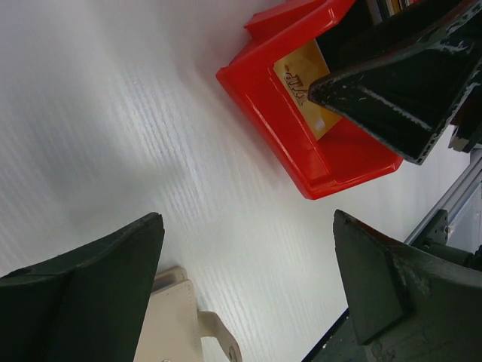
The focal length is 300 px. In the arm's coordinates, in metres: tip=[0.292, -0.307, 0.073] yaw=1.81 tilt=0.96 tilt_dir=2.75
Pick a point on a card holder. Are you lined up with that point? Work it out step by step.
Card holder: at (175, 327)
Where the gripper would land if it went straight down: (191, 200)
Gap right in the picture ≈ -0.022 m
Gap up in the picture ≈ -0.076 m
Picture right, in the arm's axes = (cos(yaw), sin(yaw)) = (cos(1.81), sin(1.81)) = (-0.237, 0.972)
Picture up, in the arm's axes = (-sin(yaw), cos(yaw)) = (-0.972, -0.237)
Move = gap right · picture right + gap up · picture up = -0.022 · (-0.237, 0.972) + (-0.076) · (-0.972, -0.237) = (0.079, -0.003) m
Target = tip + move = (0.292, -0.307) + (0.079, -0.003) = (0.371, -0.310) m
Length of the move = √(0.079² + (-0.003)²) = 0.079 m
Lined up (within 0.02 m)? 0.079 ≥ 0.02, so no
